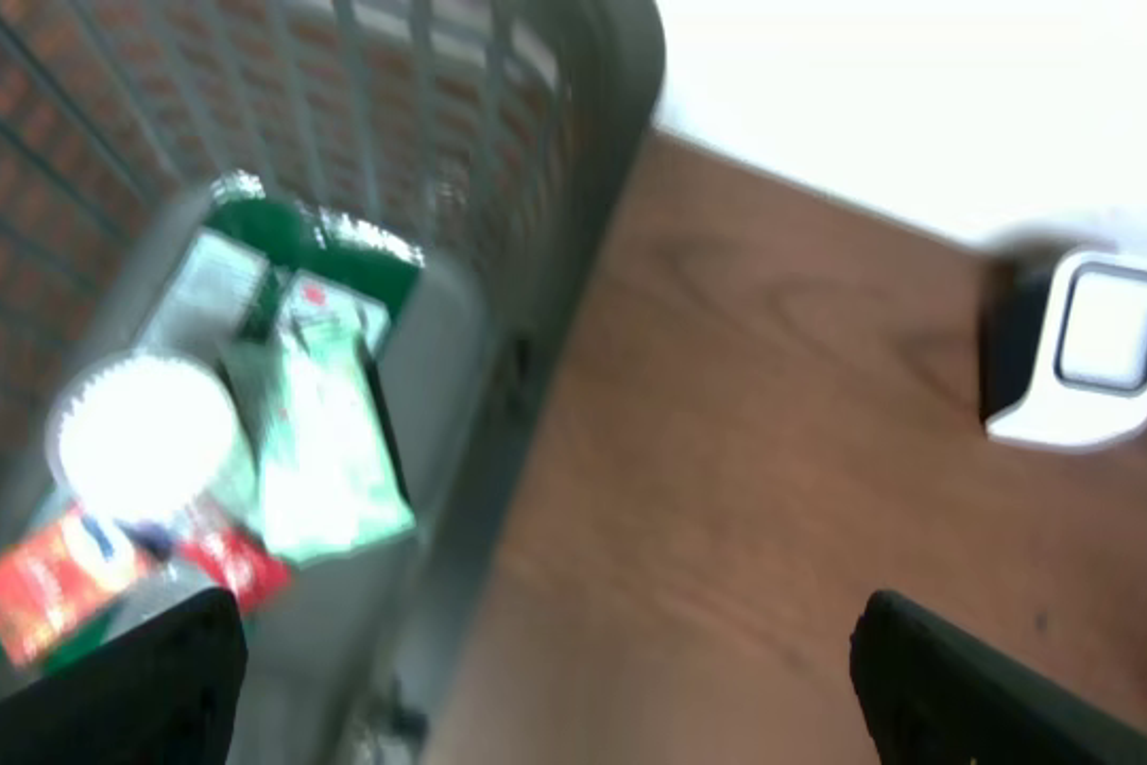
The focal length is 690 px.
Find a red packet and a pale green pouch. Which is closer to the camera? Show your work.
Red packet: at (58, 576), depth ≈ 35.2 cm
Pale green pouch: at (332, 502), depth ≈ 39.6 cm
Depths: 35.2 < 39.6
Closer to the camera: red packet
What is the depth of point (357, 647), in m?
0.397
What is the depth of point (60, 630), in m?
0.348
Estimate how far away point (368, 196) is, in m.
0.423
